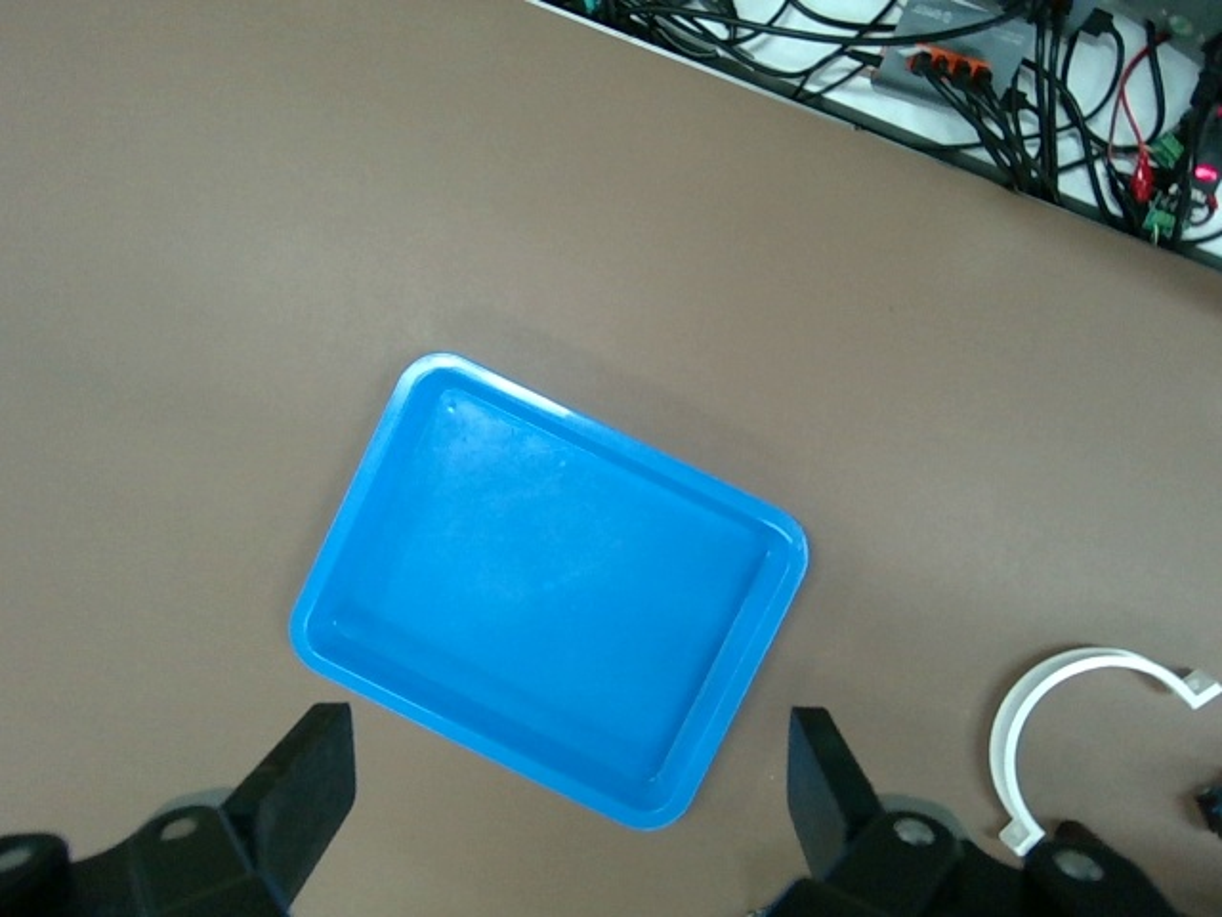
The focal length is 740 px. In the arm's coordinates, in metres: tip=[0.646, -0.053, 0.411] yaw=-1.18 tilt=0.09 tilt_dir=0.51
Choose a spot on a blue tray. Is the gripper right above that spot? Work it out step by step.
Blue tray: at (531, 583)
Where the gripper would land: (611, 548)
Error right in the picture ≈ -0.064 m
Error up in the picture ≈ -0.027 m
Picture right, in the arm's axes = (cos(yaw), sin(yaw)) = (cos(-1.18), sin(-1.18)) = (0.381, -0.925)
Picture up, in the arm's axes = (-sin(yaw), cos(yaw)) = (0.925, 0.381)
Move = error right · picture right + error up · picture up = -0.064 · (0.381, -0.925) + (-0.027) · (0.925, 0.381) = (-0.049, 0.049) m
Target = tip + move = (0.646, -0.053) + (-0.049, 0.049) = (0.597, -0.004) m
Distance to move = √((-0.049)² + 0.049²) = 0.069 m
Lined up (within 0.02 m)? 0.069 ≥ 0.02, so no
